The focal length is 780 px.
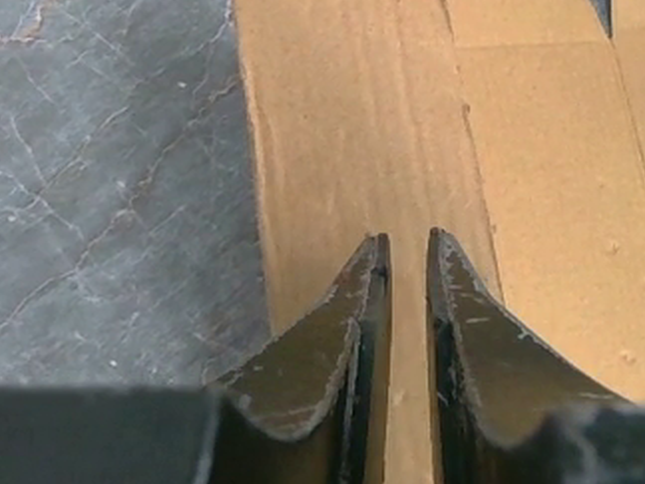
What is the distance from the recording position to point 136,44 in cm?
26.8

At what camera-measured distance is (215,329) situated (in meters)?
0.25

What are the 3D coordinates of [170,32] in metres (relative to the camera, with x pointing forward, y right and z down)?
(0.270, -0.052, -0.072)

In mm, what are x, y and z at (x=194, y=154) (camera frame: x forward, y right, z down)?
(263, -42, -29)

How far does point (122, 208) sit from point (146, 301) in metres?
0.03

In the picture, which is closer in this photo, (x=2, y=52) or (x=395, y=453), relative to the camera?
(x=395, y=453)

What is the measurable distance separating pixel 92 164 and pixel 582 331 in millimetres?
173

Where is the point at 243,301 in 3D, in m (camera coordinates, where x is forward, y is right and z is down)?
(0.256, -0.024, 0.018)

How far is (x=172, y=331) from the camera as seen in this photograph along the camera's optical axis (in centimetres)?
25.1

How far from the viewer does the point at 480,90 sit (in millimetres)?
281

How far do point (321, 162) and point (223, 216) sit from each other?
95mm

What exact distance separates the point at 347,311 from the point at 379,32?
3.44 inches

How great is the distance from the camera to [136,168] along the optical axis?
0.26m

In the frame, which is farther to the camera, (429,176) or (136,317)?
(136,317)

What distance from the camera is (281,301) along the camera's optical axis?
0.551 feet

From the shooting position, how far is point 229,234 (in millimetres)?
260

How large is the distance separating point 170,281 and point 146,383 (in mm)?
31

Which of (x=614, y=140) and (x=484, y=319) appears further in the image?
(x=614, y=140)

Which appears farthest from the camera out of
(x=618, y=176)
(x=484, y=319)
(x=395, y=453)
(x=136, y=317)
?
(x=618, y=176)

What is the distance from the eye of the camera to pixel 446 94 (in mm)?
172

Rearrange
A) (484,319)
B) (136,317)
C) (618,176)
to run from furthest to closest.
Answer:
(618,176) > (136,317) > (484,319)

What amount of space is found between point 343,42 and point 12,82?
0.13m

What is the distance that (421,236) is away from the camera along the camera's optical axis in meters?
0.17
